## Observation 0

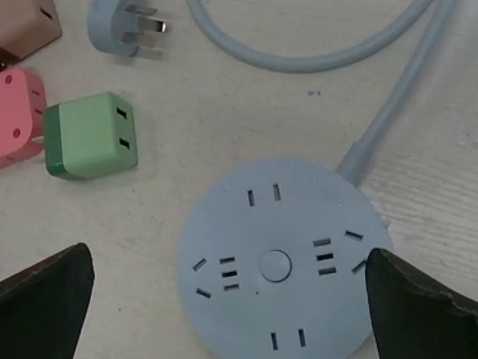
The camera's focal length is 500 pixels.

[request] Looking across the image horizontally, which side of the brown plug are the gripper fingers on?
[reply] Right
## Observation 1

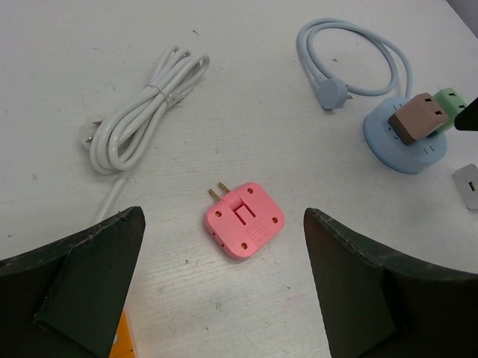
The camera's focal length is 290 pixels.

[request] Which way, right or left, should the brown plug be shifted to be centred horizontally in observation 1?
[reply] Left
